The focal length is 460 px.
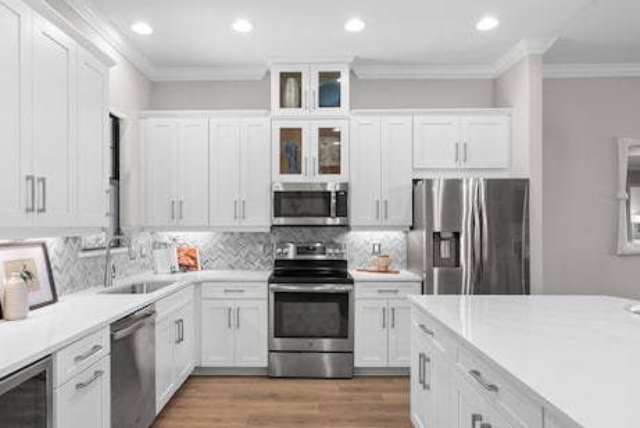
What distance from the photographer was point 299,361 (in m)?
3.96

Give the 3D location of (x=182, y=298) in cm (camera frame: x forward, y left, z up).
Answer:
(355, 108, -66)

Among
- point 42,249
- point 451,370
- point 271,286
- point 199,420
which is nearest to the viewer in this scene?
point 451,370

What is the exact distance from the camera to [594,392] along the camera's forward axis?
1.21m

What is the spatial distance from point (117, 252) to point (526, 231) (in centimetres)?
338

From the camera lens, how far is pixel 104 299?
268cm

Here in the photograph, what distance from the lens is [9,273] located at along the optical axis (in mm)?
2250

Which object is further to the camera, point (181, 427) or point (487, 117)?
point (487, 117)

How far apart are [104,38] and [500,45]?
328 cm

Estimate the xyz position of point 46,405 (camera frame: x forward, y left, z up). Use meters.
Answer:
(1.68, 1.04, -0.72)

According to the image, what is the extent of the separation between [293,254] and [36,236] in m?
2.64

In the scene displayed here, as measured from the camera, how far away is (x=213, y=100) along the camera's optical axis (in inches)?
183

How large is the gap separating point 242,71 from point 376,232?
2094 millimetres

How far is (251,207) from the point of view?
14.0 feet

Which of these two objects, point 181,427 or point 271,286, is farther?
point 271,286

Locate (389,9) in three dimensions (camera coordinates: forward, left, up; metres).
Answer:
(3.32, -0.49, 1.46)

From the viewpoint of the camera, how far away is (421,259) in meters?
4.00

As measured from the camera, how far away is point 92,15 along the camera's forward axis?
10.6 ft

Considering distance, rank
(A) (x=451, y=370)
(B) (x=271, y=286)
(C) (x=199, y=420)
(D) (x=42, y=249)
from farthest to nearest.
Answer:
1. (B) (x=271, y=286)
2. (C) (x=199, y=420)
3. (D) (x=42, y=249)
4. (A) (x=451, y=370)

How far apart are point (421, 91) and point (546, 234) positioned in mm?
1881

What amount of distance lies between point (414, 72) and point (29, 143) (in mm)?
3591

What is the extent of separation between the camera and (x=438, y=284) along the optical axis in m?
3.87

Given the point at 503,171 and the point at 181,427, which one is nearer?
the point at 181,427
